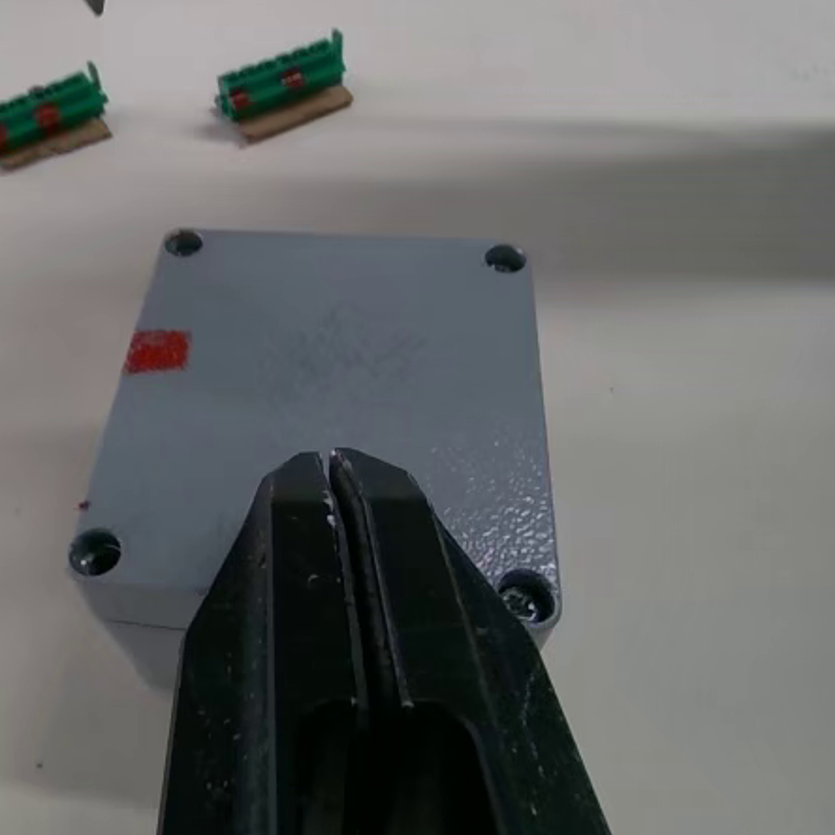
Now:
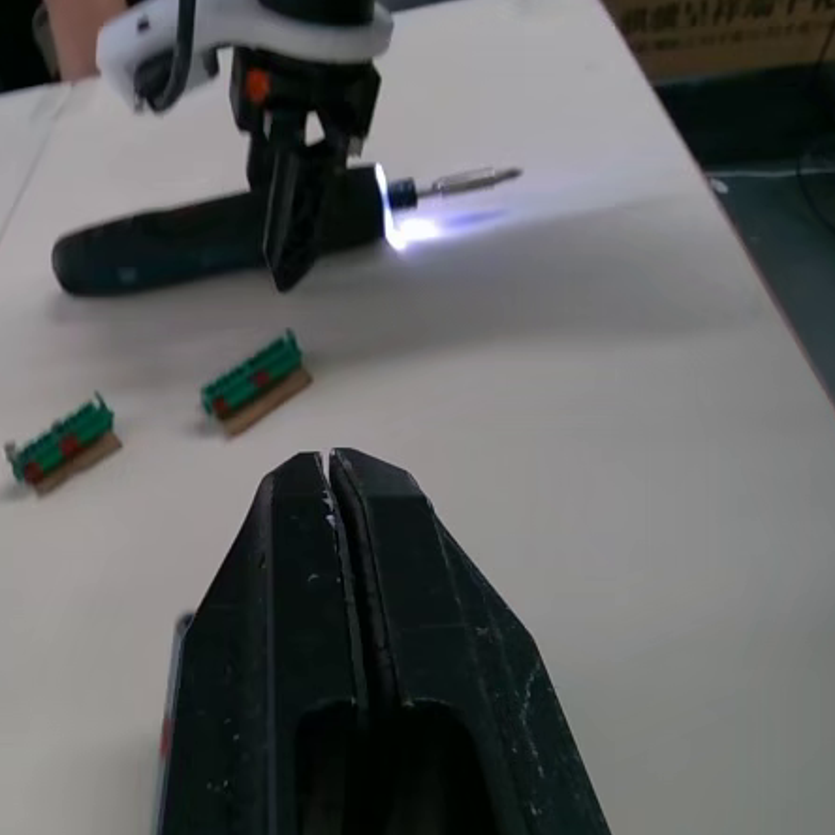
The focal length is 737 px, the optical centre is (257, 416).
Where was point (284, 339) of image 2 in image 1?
[329, 40]
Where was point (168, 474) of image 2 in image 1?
[164, 171]
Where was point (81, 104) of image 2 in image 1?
out of view
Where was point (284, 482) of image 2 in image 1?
on the gripper
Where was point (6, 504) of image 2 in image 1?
out of view
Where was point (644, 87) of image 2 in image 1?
out of view
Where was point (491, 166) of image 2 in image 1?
out of view
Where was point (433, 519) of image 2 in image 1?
on the gripper
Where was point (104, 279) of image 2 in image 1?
out of view
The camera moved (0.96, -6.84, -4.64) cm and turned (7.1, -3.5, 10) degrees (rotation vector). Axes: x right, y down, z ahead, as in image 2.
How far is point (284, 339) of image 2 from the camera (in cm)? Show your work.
Match in image 1: (329, 40)
Lens distortion: small
Without the rotation = (329, 40) rotated by (-7.1, 3.5, -10) degrees = (314, 137)
Disparity in y = 137 - 339 = -202 px
Pixels from centre = 137 - 416 = -279 px
Depth = (focal length × move down - pixels from centre × move ahead) / disparity = (737 × (-6.84) - (-279) × (-4.64)) / (-202) = (-5041.08 - 1294.56) / (-202) = -6335.64 / (-202) = 31.4 cm
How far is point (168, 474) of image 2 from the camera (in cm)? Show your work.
Match in image 1: (164, 171)
Lens distortion: small
Without the rotation = (164, 171) rotated by (-7.1, 3.5, -10) degrees = (180, 285)
Disparity in y = 285 - 474 = -189 px
Pixels from centre = 285 - 416 = -131 px
Depth = (focal length × move down - pixels from centre × move ahead) / disparity = (737 × (-6.84) - (-131) × (-4.64)) / (-189) = (-5041.08 - 607.84) / (-189) = -5648.92 / (-189) = 29.9 cm
